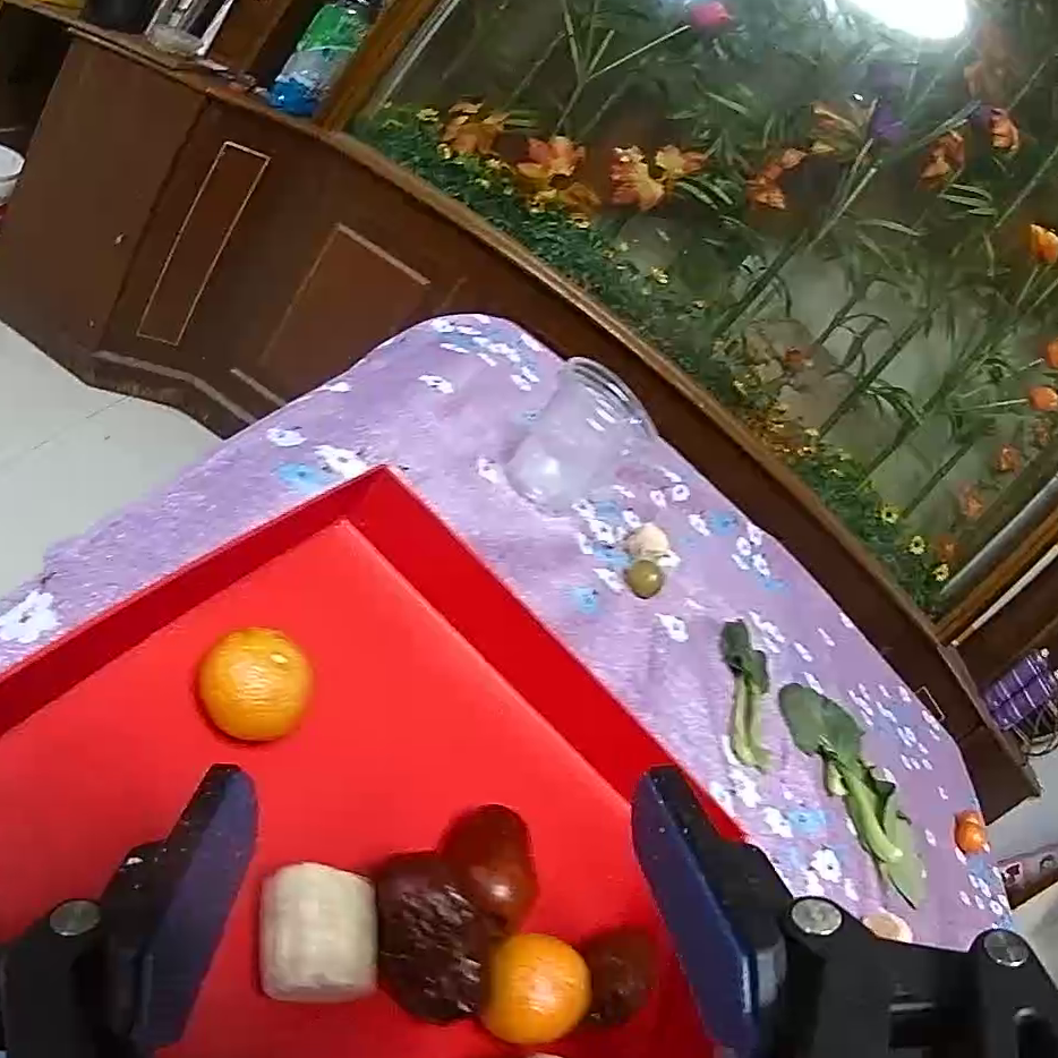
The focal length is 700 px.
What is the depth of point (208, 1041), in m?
0.136
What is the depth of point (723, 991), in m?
0.072
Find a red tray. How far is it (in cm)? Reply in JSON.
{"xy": [445, 706], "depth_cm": 26.5}
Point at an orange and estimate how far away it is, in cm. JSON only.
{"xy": [256, 675], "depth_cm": 18.6}
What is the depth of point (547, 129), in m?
1.124
